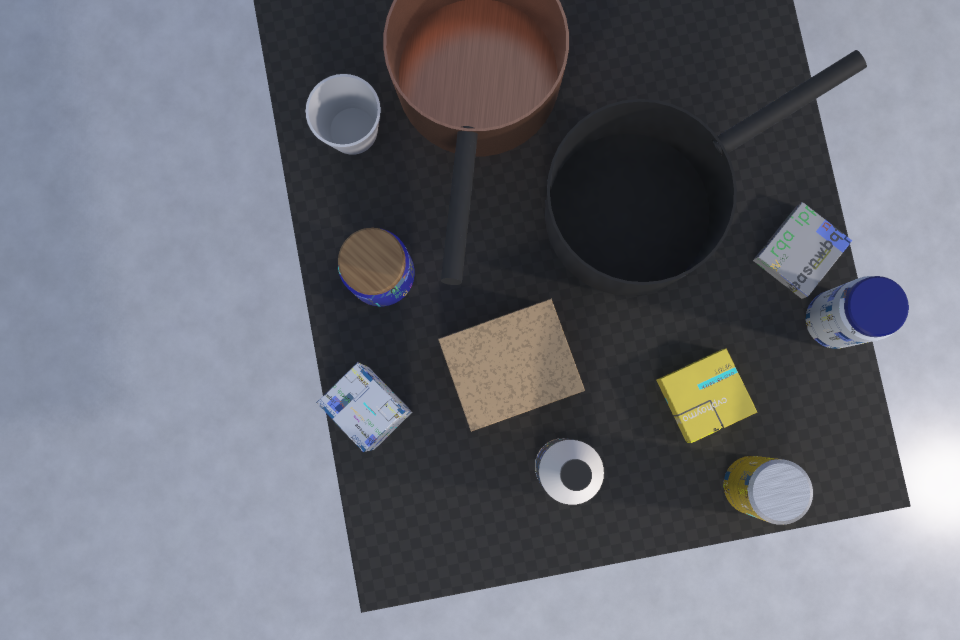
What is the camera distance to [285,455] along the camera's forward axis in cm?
206.4

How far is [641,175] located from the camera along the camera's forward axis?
3.927 feet

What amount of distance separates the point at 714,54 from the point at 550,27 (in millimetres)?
201

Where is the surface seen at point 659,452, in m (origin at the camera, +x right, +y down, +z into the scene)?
(0.205, 0.151, 1.169)

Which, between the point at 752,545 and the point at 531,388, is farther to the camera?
the point at 752,545

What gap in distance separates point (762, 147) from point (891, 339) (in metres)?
1.028

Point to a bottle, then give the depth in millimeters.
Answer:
(569, 470), 976 millimeters

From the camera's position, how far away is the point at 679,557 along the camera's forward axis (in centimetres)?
203.1

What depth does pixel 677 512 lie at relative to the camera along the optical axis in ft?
3.811

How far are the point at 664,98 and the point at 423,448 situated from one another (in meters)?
0.498

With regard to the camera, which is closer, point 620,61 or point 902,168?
point 620,61

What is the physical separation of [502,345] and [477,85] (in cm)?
31.7

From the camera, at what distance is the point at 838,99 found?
2119mm

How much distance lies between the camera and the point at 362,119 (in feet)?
3.967

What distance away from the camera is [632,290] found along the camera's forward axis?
3.711 ft

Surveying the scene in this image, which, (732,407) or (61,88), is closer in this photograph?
(732,407)

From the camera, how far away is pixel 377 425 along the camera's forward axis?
1080mm

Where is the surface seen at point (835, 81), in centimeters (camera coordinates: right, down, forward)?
(37.0, -24.9, 106.9)

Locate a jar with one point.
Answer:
(376, 266)
